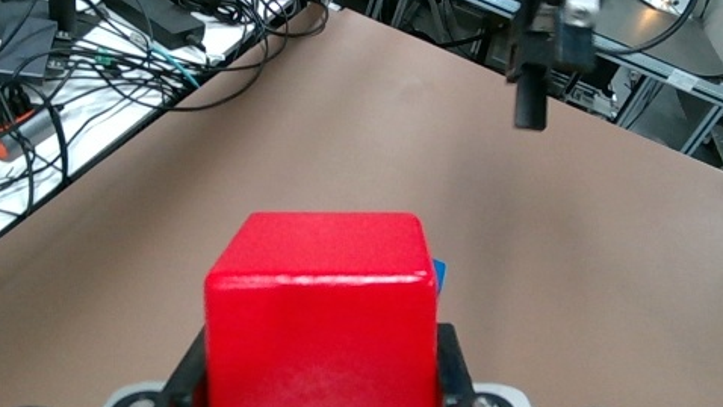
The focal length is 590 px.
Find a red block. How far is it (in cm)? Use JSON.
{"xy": [321, 300], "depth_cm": 12.2}
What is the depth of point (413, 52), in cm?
136.9
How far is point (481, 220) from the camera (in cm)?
92.9
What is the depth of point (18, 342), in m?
0.556
